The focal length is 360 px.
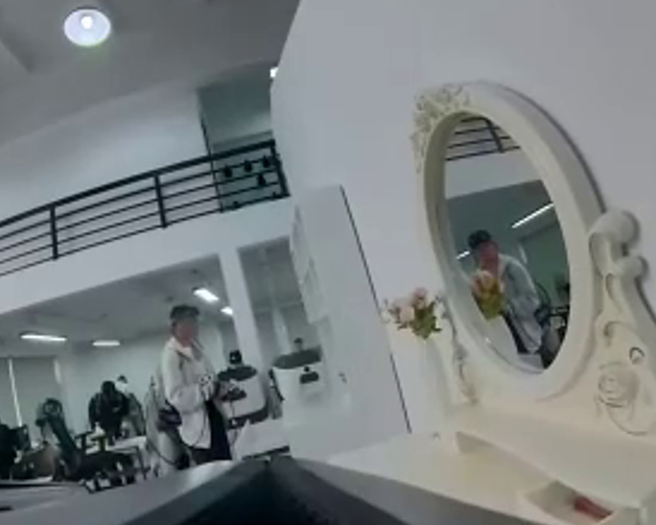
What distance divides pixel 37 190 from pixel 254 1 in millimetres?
4133

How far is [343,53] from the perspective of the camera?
1387 millimetres

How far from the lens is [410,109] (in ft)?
3.329

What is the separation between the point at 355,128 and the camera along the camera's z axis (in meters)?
1.508

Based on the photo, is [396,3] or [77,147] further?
[77,147]

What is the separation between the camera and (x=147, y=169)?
13.632ft

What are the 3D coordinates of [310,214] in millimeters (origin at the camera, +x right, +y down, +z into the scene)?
(-91, -252, 1895)

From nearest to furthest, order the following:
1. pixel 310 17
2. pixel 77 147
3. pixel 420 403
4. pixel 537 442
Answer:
pixel 537 442, pixel 420 403, pixel 310 17, pixel 77 147

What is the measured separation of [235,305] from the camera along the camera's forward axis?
368.6cm

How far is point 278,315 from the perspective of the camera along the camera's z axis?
4.176 m

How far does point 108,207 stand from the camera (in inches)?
153.59

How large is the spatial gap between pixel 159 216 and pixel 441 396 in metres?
3.886

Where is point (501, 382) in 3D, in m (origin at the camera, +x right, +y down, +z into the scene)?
(0.406, 0.269, 0.788)

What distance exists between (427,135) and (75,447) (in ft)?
11.794

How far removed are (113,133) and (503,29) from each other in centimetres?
499.5

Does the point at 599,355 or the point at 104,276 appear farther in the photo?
the point at 104,276

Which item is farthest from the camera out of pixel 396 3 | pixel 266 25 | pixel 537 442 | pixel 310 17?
pixel 266 25

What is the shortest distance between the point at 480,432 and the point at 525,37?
0.762 metres

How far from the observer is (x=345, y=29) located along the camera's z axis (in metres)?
1.288

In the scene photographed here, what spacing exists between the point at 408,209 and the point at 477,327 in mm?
474

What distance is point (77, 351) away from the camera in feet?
15.370

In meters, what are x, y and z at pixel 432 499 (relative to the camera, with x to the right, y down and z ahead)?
(0.027, 0.057, 0.079)

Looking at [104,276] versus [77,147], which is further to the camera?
[77,147]
